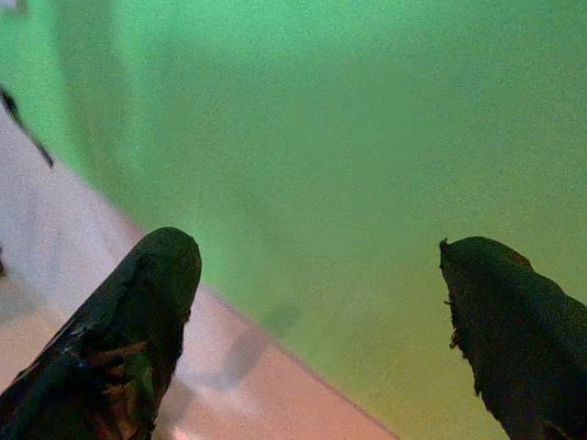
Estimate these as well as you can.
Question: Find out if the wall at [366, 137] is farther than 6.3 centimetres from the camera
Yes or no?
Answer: yes

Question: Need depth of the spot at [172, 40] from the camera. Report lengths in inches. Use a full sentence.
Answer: Looking through the camera, the spot at [172, 40] is about 7.4 inches away.

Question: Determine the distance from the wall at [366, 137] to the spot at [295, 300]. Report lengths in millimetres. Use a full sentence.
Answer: A straight line from the wall at [366, 137] to the spot at [295, 300] would be 121 millimetres long.

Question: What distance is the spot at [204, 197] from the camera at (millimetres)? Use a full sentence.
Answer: From the viewpoint of this photo, the spot at [204, 197] is 235 millimetres away.

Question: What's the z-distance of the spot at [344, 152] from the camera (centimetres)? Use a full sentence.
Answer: In this image, the depth of the spot at [344, 152] is roughly 16.5 centimetres.

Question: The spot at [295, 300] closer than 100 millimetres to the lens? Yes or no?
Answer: no

